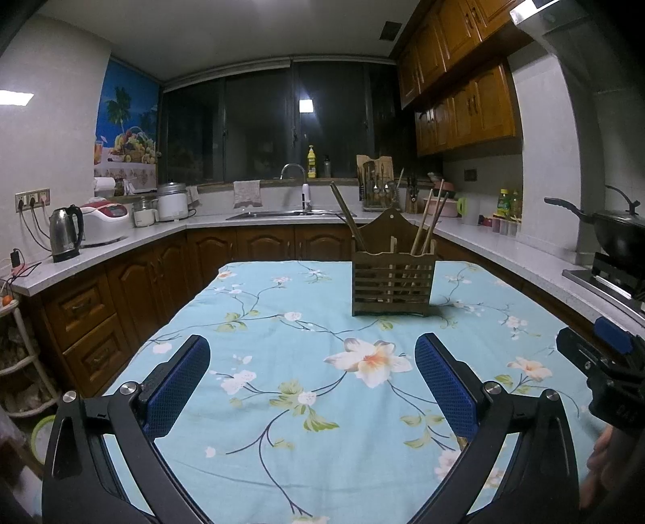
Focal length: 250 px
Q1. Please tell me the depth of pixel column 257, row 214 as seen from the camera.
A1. The depth is 181.3cm.

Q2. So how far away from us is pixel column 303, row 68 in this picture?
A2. Close to 174.4cm.

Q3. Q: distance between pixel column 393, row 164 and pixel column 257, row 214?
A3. It's about 119.7cm.

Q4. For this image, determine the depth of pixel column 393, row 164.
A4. The depth is 190.4cm.

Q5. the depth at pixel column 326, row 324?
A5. Somewhere near 40.4cm.

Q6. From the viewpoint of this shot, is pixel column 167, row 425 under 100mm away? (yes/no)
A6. Yes.

